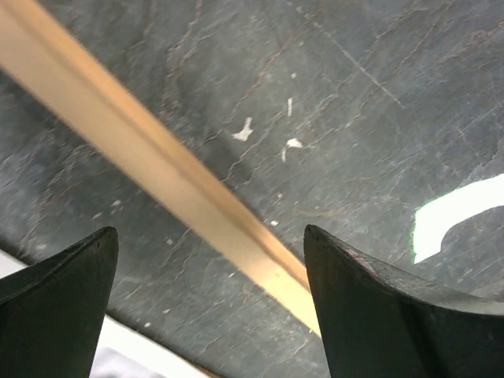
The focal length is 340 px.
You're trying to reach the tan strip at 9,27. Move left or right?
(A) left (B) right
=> (A) left
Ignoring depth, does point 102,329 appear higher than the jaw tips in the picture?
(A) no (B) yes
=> (A) no
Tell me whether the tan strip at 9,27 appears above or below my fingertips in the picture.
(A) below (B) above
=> (B) above
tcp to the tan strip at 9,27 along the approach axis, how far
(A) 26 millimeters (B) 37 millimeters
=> (A) 26 millimeters
